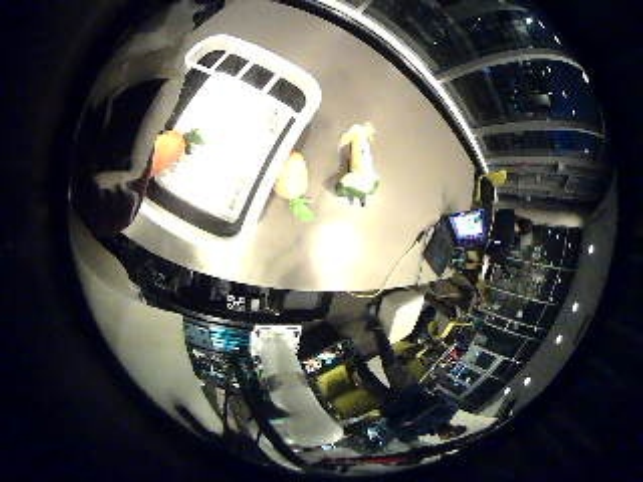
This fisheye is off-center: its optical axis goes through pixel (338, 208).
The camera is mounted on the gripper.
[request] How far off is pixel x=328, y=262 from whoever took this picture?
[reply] 43.4 cm
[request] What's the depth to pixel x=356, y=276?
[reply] 48.8 cm
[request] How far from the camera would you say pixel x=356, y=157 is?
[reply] 40.1 cm
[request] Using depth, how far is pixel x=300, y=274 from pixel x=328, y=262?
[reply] 9.1 cm
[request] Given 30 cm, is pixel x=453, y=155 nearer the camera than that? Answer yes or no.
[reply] no
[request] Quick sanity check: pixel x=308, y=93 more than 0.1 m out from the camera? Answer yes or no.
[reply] yes
